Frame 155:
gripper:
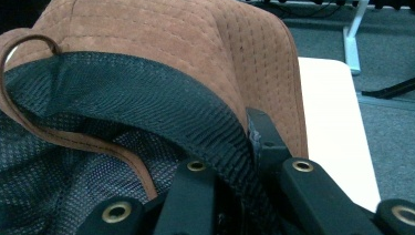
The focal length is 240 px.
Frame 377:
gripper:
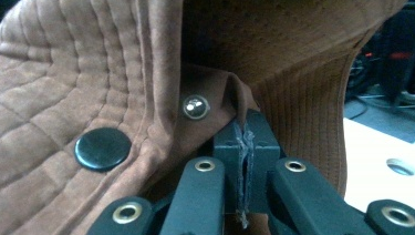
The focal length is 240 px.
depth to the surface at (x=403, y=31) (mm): 1555
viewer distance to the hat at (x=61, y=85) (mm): 110
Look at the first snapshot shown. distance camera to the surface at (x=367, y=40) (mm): 1538
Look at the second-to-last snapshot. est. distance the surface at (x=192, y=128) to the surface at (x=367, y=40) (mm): 1871
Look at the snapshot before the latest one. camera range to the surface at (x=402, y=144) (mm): 996
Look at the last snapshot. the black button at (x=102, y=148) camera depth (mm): 88
